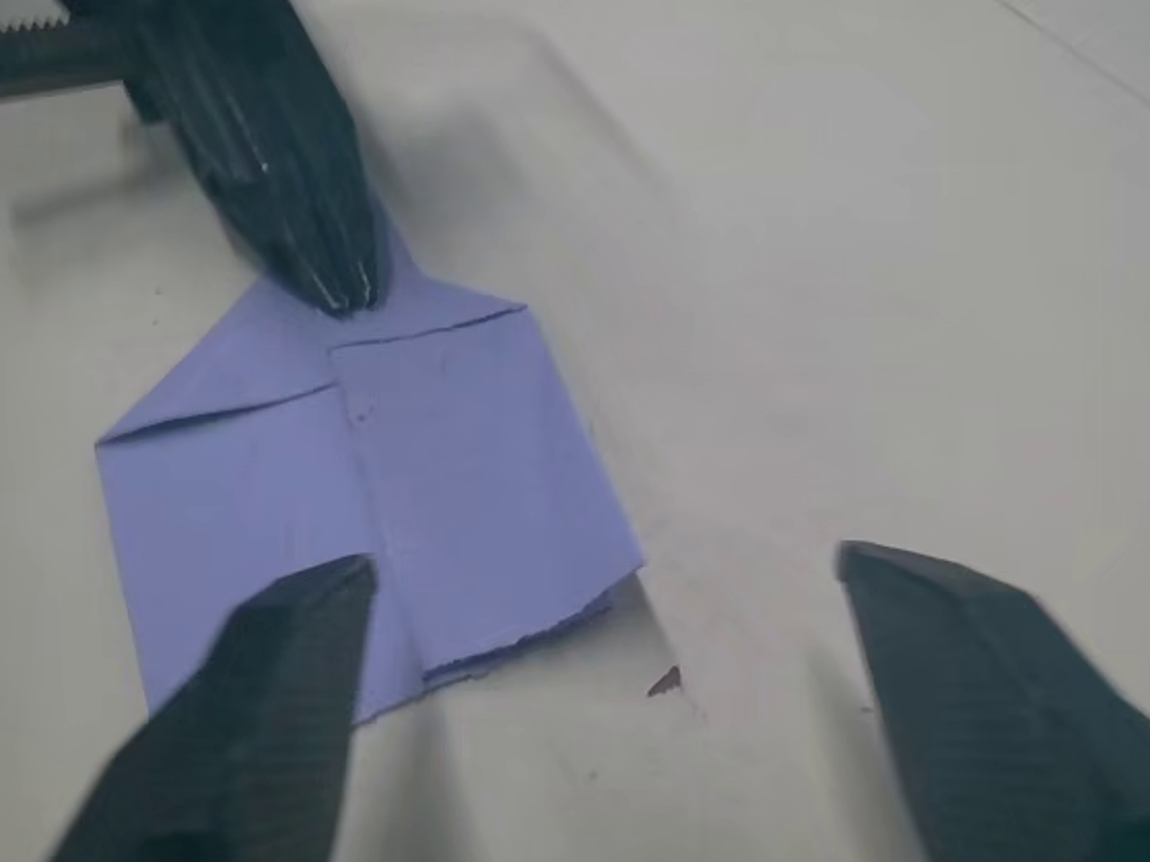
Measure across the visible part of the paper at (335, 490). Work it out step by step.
True size ≈ 8.6 cm
Edges: (123, 587), (562, 388)
Size in pixels = √((562 - 123)² + (587 - 388)²) = 482 px
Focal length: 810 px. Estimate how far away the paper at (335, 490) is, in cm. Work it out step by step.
Depth = focal length × true size / size in pixels = 810 × 8.6 / 482 = 14.5 cm
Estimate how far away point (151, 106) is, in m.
0.189
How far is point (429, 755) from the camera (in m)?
0.120
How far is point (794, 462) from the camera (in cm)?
15.3
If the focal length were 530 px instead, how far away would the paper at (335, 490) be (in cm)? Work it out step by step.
Depth = focal length × true size / size in pixels = 530 × 8.6 / 482 = 9.5 cm
